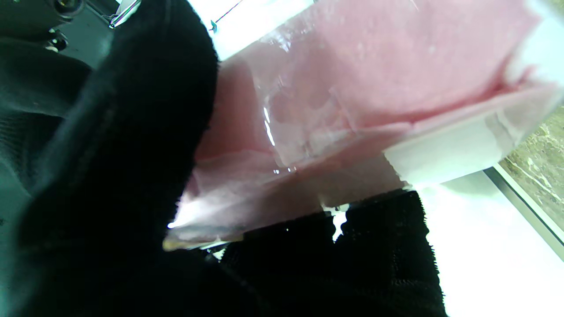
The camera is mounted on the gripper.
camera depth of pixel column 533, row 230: 409 millimeters
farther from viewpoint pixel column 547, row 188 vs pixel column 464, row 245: Pixel column 464, row 245
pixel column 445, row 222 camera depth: 481 millimeters
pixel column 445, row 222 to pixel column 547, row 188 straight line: 190 millimeters
